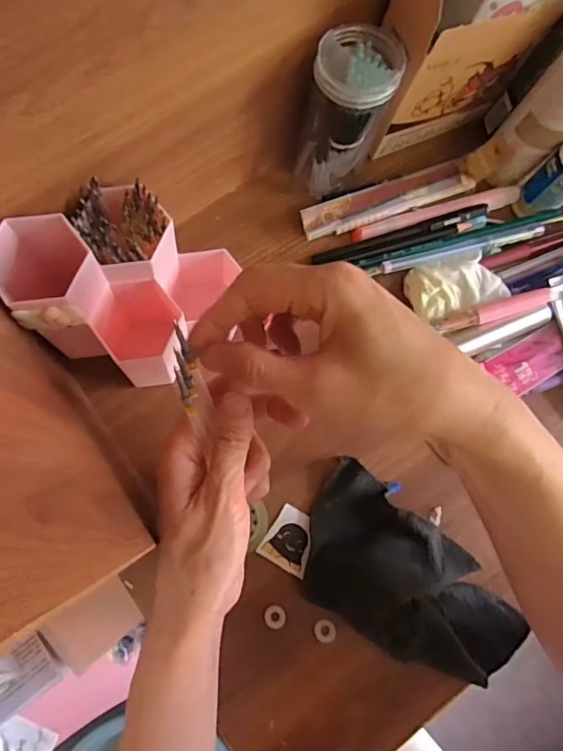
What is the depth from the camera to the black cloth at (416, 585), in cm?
34.8
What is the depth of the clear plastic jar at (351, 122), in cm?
37.2
